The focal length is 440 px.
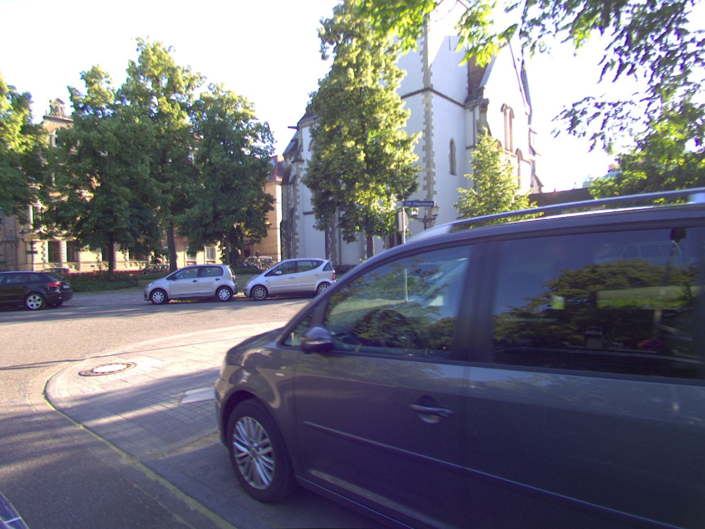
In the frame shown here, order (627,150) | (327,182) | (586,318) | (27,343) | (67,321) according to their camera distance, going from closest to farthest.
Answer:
(586,318) → (27,343) → (67,321) → (627,150) → (327,182)

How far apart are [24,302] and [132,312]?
460cm

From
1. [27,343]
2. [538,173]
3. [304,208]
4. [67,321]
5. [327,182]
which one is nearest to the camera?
[27,343]

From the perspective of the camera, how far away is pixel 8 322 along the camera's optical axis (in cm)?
1187

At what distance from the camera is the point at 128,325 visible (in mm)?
11047

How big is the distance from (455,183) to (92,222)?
2360 cm

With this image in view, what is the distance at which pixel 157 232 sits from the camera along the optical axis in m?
26.1

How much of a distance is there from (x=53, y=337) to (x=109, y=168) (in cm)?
1723

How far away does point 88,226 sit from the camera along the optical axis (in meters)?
22.0

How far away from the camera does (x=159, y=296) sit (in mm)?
15948

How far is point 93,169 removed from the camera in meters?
23.6

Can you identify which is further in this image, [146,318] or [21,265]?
[21,265]

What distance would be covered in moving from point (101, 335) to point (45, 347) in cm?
155

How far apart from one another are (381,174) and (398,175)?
84cm

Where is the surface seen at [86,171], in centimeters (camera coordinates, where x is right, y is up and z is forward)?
(-1427, 485, 2273)

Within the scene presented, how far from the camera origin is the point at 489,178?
80.6 feet

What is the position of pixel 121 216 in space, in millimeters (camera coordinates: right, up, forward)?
(-12537, 2558, 23103)

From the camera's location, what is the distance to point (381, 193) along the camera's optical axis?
70.3 ft

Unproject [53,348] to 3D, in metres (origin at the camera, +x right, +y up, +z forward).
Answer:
(-5.79, -1.59, 8.17)

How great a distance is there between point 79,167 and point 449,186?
76.5ft

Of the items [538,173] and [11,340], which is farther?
[538,173]

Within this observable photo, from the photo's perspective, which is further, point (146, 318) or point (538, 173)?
point (538, 173)

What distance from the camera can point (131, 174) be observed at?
2375 cm
